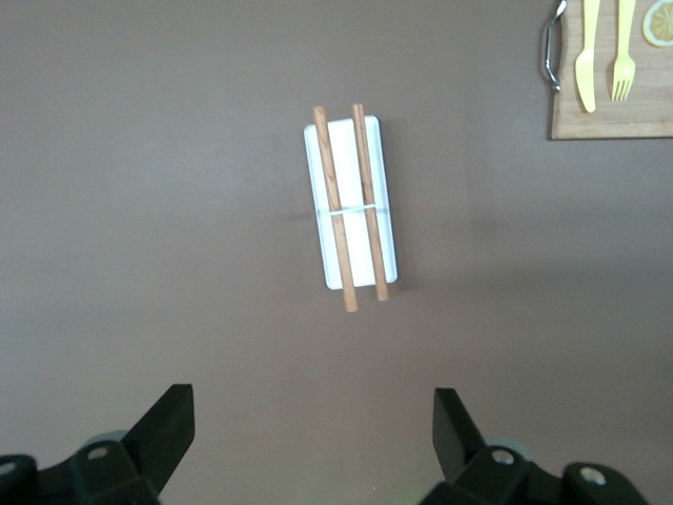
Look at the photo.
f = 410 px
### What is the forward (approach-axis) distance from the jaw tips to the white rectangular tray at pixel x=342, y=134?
roughly 15.9 inches

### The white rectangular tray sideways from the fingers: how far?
0.5 inches to the right

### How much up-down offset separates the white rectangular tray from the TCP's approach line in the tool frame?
7.6 inches up

